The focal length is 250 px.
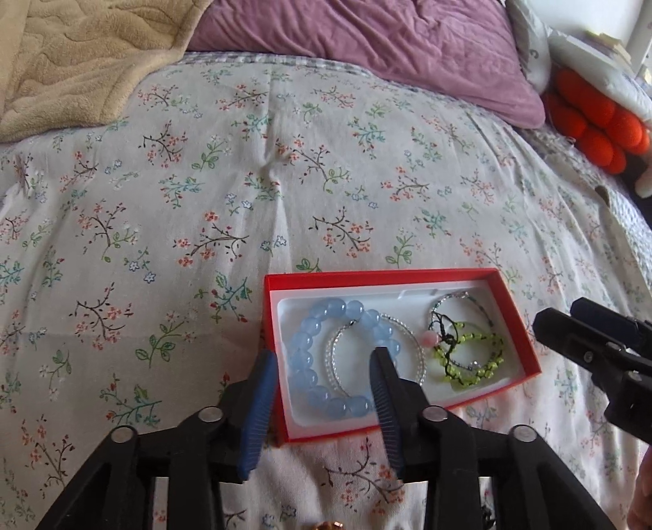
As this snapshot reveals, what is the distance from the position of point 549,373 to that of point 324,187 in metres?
0.296

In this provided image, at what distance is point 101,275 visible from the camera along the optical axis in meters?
0.193

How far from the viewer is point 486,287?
22.0 cm

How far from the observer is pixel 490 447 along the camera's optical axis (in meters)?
0.060

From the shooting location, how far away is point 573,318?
4.28 inches

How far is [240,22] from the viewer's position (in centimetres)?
39.4

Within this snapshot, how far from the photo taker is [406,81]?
0.495 metres

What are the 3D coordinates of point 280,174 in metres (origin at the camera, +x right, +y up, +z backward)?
(-0.045, 0.090, -0.289)

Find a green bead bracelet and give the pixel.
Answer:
(482, 367)

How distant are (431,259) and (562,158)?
52.0cm

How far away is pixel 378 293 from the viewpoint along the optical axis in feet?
0.645

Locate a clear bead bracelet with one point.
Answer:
[339,359]

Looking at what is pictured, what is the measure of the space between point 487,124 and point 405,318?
1.444 ft

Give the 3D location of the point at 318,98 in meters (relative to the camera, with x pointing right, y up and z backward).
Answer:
(-0.009, 0.208, -0.335)

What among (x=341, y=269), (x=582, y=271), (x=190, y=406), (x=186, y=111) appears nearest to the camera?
(x=190, y=406)

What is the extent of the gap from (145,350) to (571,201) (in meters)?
0.607

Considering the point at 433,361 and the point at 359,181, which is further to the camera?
the point at 359,181

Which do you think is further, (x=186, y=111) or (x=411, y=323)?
(x=186, y=111)

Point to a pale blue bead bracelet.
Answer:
(304,359)

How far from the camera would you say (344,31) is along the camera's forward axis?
0.435 m

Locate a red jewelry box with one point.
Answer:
(517, 322)
